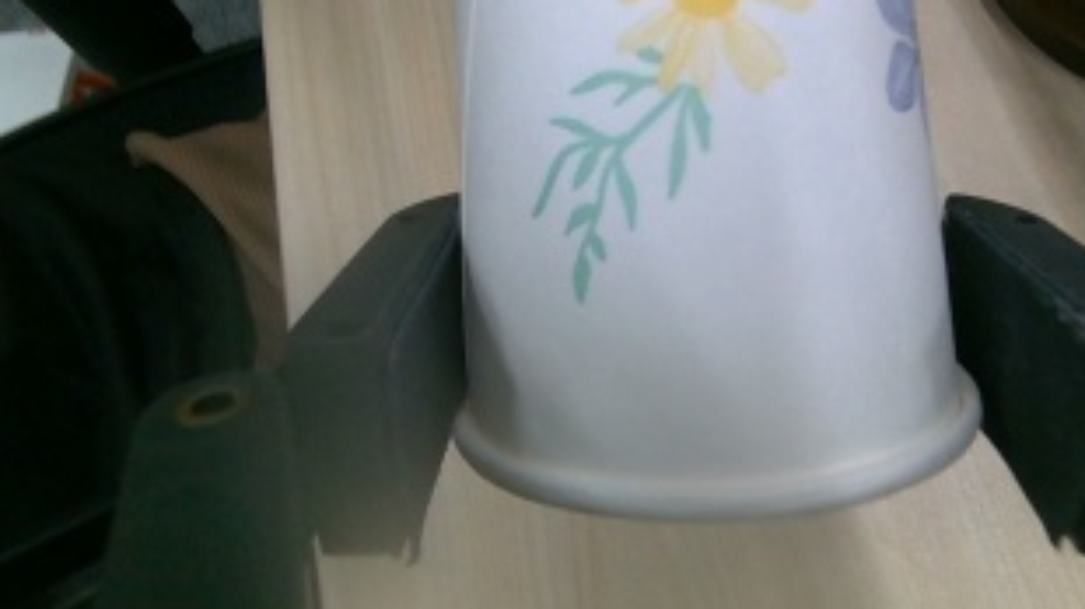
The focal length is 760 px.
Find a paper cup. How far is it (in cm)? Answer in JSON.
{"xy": [719, 379], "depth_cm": 5.9}
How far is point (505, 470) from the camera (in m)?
0.064
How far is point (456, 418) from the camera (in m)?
0.074
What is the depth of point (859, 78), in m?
0.064
